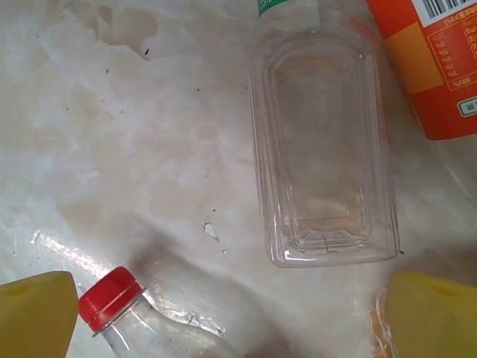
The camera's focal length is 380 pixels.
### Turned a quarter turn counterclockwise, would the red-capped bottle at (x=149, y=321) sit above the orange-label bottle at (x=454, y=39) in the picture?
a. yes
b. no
b.

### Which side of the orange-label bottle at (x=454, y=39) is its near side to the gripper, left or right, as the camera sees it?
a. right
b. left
b.

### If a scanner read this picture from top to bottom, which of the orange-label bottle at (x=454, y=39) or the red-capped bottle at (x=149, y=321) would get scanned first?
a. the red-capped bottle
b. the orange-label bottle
b.

